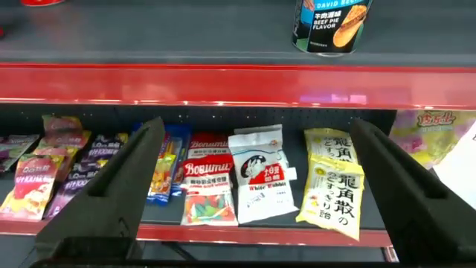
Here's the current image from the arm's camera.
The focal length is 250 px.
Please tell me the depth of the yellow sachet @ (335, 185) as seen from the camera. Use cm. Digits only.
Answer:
57.7
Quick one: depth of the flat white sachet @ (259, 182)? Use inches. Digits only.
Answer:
22.4
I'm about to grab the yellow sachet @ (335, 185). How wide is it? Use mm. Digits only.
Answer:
123
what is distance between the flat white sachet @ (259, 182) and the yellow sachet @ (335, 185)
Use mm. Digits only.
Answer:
180
